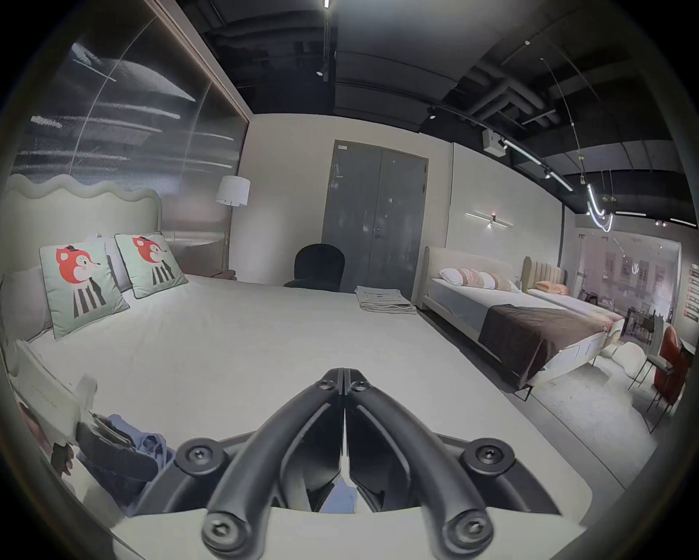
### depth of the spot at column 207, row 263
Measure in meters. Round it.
2.13 m

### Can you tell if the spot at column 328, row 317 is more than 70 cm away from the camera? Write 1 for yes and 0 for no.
1

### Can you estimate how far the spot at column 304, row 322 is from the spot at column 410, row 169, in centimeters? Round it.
284 cm

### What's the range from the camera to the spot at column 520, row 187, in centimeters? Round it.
286 cm

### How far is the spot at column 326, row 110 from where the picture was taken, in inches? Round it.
94 in

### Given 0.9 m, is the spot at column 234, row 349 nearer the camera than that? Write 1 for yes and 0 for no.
1

